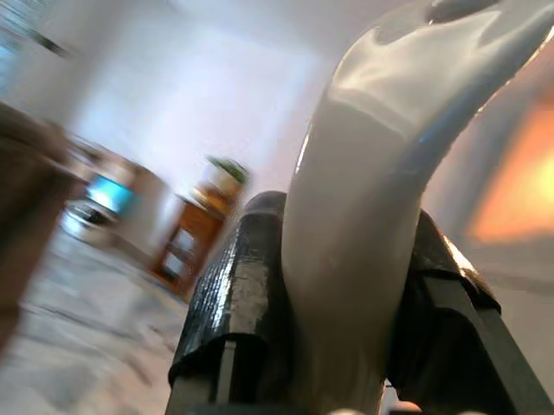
Operator: Measured from the camera, is the spot at pixel (25,211) farther than the spot at pixel (286,222)?
Robot: Yes.
Operator: Relative to the camera, is the spot at pixel (30,248) farther off than the spot at pixel (301,281)?
Robot: Yes.
Operator: As seen in the photo, which lies farther from the camera: the spot at pixel (316,358) or the spot at pixel (27,212)?
Robot: spot at pixel (27,212)
Operator: Depth reading at the spot at pixel (34,176)? I need it in centimeters. Just the number.
Robot: 85.0
